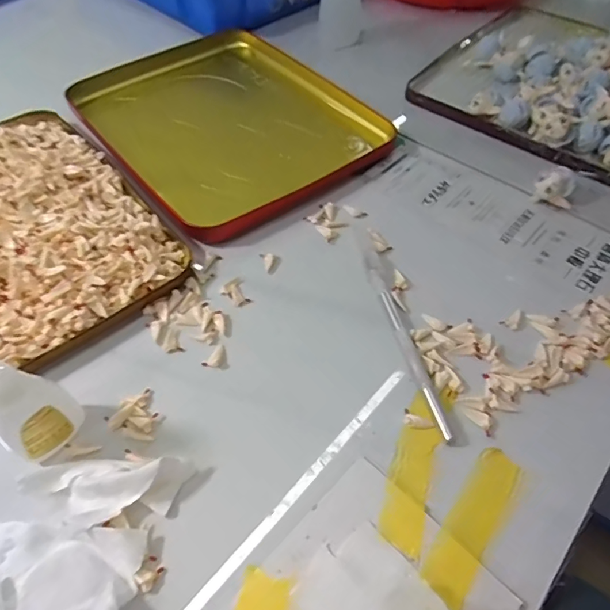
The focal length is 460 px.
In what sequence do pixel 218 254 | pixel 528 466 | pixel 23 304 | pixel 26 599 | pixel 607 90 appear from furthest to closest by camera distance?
1. pixel 607 90
2. pixel 218 254
3. pixel 23 304
4. pixel 528 466
5. pixel 26 599

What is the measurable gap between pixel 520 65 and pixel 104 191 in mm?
389

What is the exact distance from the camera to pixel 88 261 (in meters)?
0.28

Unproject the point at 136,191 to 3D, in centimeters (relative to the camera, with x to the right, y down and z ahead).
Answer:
(-12.5, -8.4, 34.3)

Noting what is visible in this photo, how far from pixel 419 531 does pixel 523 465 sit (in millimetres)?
66

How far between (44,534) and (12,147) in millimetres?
292

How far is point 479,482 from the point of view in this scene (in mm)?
227

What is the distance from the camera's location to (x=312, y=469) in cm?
23.0

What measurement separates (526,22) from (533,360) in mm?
451

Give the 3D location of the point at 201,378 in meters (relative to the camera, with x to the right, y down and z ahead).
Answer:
(-0.059, 0.041, 0.261)

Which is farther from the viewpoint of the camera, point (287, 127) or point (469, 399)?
point (287, 127)

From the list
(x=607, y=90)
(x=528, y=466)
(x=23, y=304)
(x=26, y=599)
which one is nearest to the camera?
(x=26, y=599)

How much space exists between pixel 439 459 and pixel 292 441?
7.5 centimetres

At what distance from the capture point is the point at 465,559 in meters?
0.20

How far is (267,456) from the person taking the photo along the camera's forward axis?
0.775ft

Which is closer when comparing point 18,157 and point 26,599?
point 26,599

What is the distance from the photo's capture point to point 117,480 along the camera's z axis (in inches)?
8.31

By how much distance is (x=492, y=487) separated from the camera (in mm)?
226

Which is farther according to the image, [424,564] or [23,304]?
[23,304]

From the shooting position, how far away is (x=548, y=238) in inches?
12.83

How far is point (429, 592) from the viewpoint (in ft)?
0.61

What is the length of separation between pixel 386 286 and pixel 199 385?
128 mm

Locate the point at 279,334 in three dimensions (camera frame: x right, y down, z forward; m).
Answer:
(-0.015, 0.018, 0.278)
